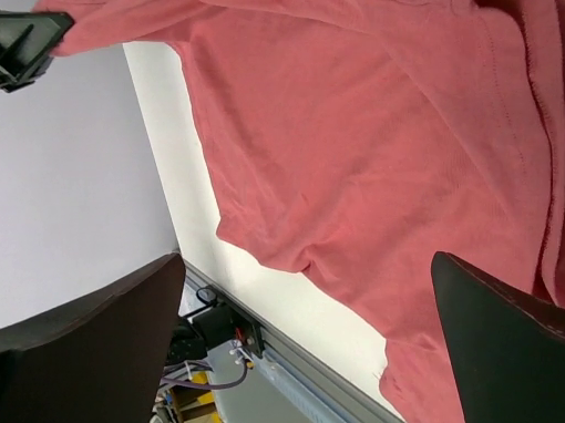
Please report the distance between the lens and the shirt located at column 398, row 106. 29.0 cm
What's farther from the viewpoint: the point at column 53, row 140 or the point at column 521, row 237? the point at column 53, row 140
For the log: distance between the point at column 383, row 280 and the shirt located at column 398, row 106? 14.2 cm
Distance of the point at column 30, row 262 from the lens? 85.3 cm
